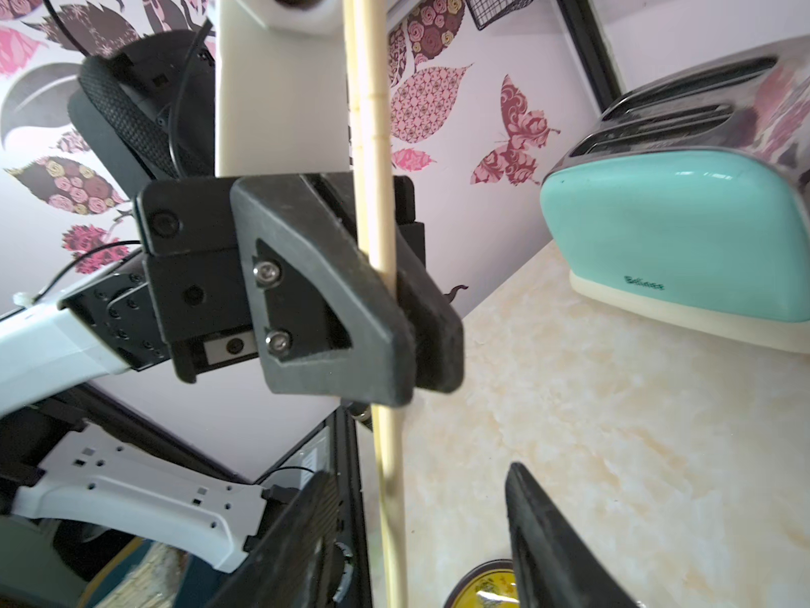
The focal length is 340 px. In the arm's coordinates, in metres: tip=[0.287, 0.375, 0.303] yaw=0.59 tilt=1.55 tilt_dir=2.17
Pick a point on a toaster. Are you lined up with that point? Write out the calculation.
Toaster: at (730, 207)
Where the gripper would land, going straight down: (421, 486)
Gap right in the picture ~ 0.201 m
Gap up in the picture ~ 0.191 m
Picture right, in the arm's axes = (cos(yaw), sin(yaw)) = (cos(0.59), sin(0.59)) = (0.831, 0.556)
Picture up, in the arm's axes = (-sin(yaw), cos(yaw)) = (-0.556, 0.831)
Move = gap right * picture right + gap up * picture up = 0.201 * (0.831, 0.556) + 0.191 * (-0.556, 0.831) = (0.061, 0.270) m
New position = tip + move = (0.287, 0.375) + (0.061, 0.270) = (0.348, 0.645) m
Length of the move = sqrt(0.061**2 + 0.270**2) = 0.277 m
Lined up (within 0.02 m)? 0.277 >= 0.02, so no
